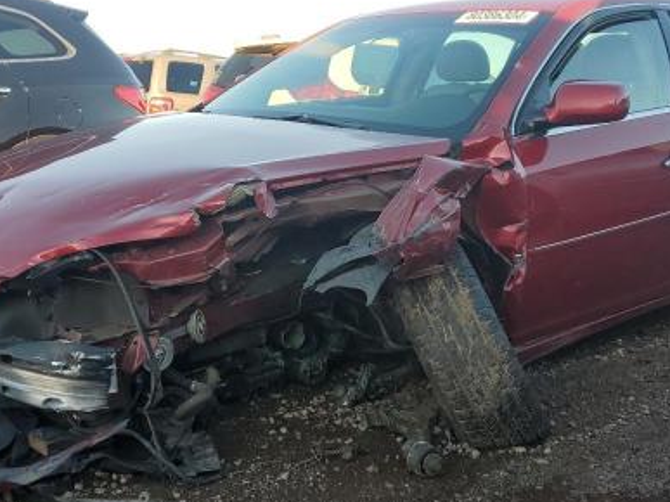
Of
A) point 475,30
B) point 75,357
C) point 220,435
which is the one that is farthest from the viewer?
point 475,30

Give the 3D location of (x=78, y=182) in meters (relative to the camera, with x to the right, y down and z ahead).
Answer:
(-0.80, -0.21, 2.92)

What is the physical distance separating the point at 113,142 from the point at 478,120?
139 cm

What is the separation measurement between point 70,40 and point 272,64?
163 centimetres

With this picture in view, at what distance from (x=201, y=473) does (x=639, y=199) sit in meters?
2.19

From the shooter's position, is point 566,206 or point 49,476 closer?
point 49,476

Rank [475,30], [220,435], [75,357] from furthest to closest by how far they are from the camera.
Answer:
[475,30] → [220,435] → [75,357]

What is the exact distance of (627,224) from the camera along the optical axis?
3.87 metres

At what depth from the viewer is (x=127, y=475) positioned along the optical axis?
3.03 m

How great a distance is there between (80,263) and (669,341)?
9.91 ft

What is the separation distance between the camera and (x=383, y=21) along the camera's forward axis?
4460mm

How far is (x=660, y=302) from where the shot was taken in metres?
4.26

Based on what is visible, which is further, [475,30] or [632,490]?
[475,30]

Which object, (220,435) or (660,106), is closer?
(220,435)

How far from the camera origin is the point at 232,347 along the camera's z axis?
3.16m

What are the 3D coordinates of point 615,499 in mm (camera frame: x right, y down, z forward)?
(911, 807, 2915)

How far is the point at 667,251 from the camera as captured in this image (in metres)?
4.13

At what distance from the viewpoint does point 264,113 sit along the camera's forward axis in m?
4.01

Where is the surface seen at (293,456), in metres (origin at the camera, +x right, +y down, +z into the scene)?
(-0.15, 0.72, 3.19)

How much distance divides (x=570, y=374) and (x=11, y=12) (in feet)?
12.5

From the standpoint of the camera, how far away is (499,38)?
3.90 metres

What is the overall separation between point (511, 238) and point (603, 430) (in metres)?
0.81

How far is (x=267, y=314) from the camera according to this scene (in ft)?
10.0
